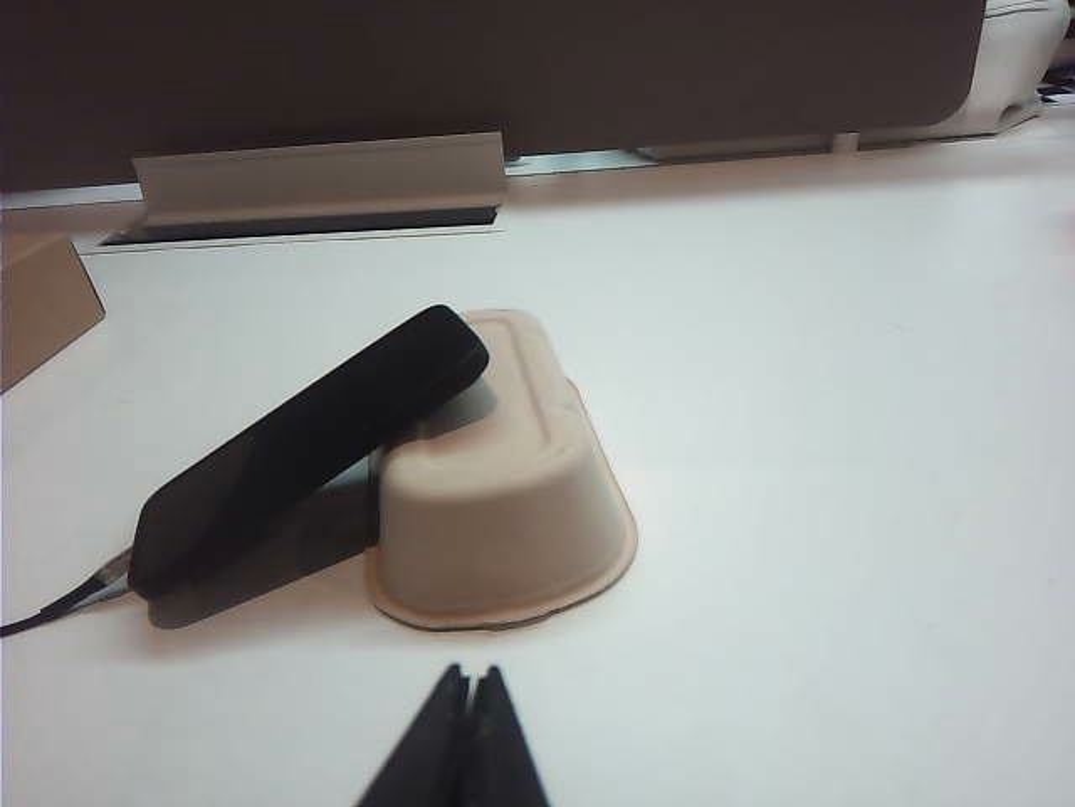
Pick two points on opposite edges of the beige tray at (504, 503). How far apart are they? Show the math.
Actual span: about 9.3 cm
Edges: (378, 522), (593, 427)
Span in the image = sqrt((593 - 378)^2 + (522 - 427)^2) = 235 px
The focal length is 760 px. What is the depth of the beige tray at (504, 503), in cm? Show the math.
Depth = focal length * actual span / span in the image = 760 * 9.3 / 235 = 30.1 cm
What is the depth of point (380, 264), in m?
0.610
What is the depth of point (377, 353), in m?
0.351
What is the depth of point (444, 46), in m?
0.702
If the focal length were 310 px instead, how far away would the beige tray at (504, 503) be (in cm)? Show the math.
Depth = focal length * actual span / span in the image = 310 * 9.3 / 235 = 12.3 cm
